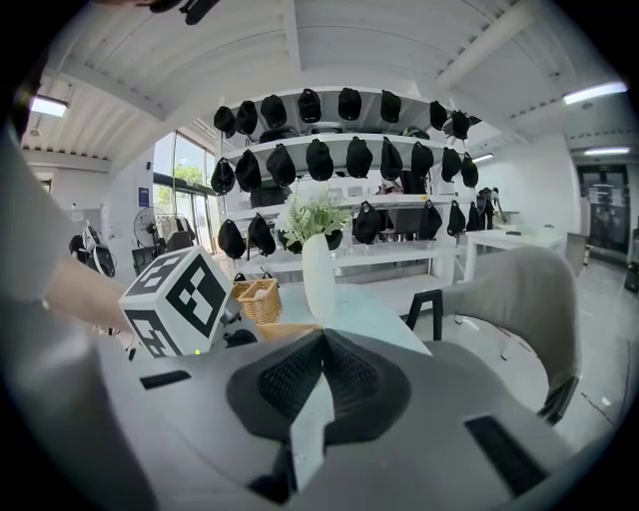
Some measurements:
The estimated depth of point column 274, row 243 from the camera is 35.3 inches.
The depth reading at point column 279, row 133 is 35.6 inches.
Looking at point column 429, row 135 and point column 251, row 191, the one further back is point column 429, row 135.
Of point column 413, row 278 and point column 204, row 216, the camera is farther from point column 204, row 216.
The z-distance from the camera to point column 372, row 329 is 12.0 inches.
